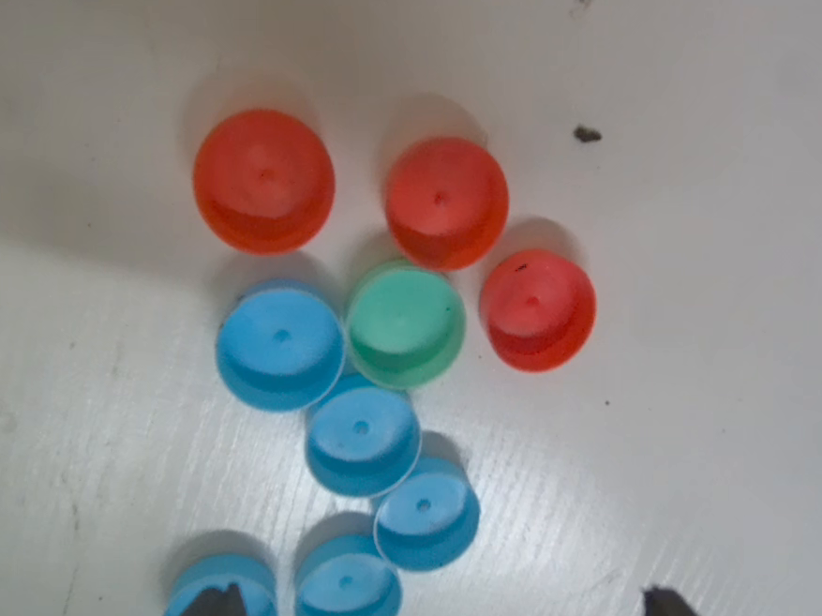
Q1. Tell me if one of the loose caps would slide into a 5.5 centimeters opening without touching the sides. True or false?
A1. true

